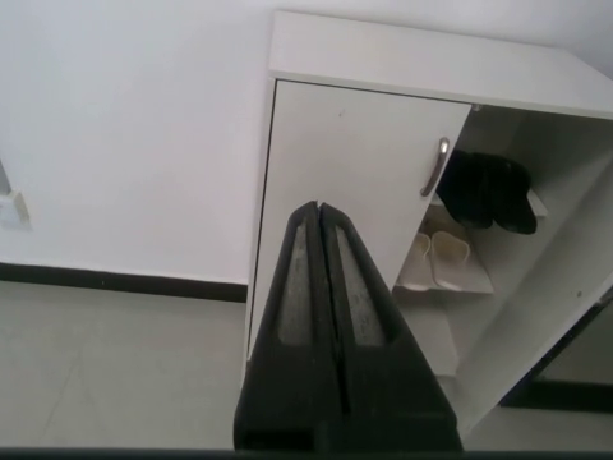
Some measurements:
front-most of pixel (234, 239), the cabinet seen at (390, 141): cabinet seen at (390, 141)
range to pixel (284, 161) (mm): 614
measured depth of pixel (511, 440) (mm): 1153
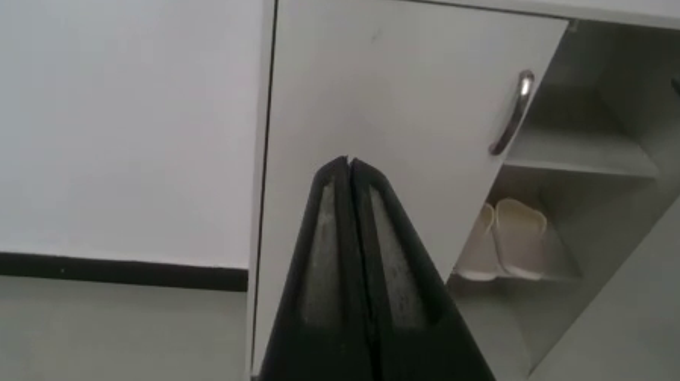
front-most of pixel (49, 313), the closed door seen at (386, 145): closed door seen at (386, 145)
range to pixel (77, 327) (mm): 1045
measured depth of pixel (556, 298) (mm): 931
